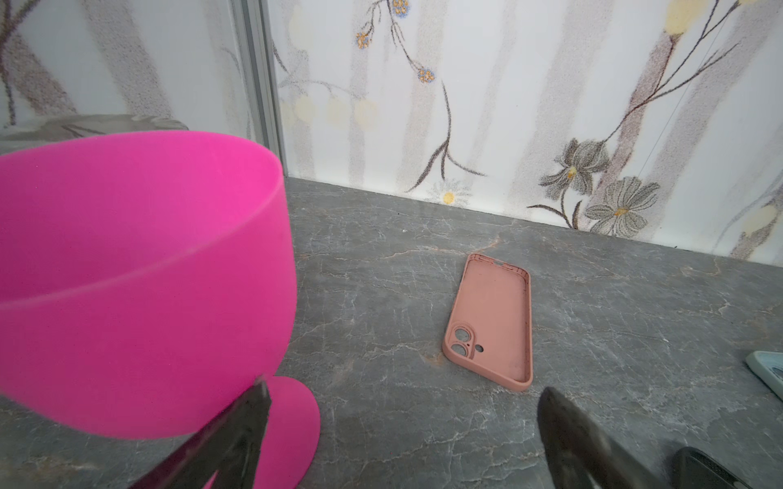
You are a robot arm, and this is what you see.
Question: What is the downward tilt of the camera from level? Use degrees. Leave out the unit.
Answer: 36

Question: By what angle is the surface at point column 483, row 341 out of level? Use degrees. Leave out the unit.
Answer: 4

